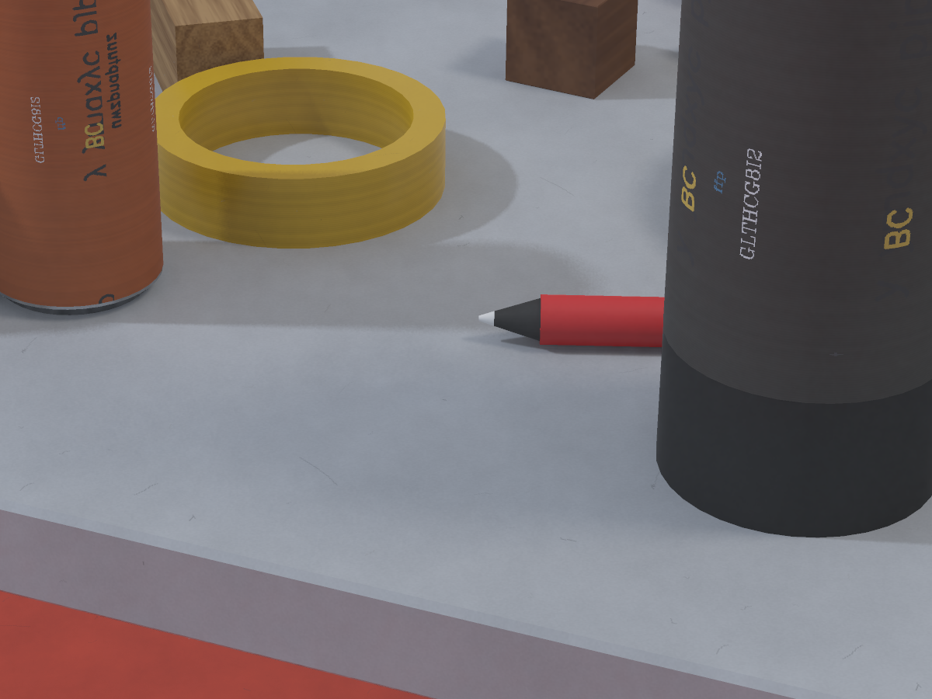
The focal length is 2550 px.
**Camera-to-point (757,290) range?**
Approximately 62.6 centimetres.

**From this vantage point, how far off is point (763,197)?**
61.4 centimetres from the camera.

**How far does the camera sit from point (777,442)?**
Estimated at 64.4 centimetres.

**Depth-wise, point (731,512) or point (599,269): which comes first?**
Point (731,512) is closest.

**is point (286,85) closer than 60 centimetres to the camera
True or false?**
false

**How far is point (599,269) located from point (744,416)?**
Close to 15.0 centimetres.

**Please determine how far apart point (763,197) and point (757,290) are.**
Around 2.5 centimetres, point to point.

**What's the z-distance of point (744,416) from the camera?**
Approximately 64.5 centimetres.

